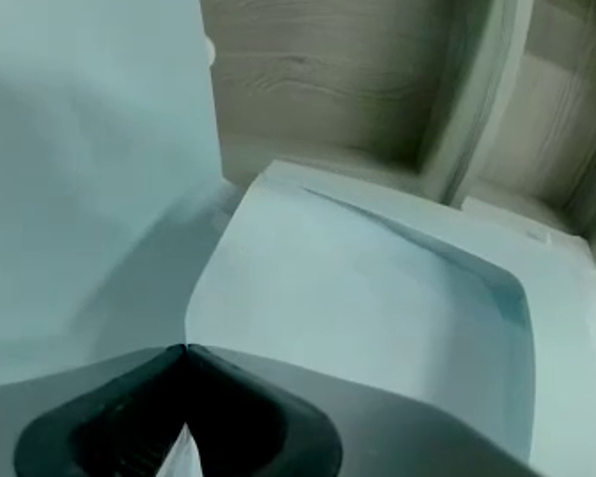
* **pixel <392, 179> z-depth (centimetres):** 33
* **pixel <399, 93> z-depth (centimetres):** 31
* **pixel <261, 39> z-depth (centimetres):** 28
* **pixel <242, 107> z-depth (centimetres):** 34
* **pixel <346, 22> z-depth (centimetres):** 26
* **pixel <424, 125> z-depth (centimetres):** 33
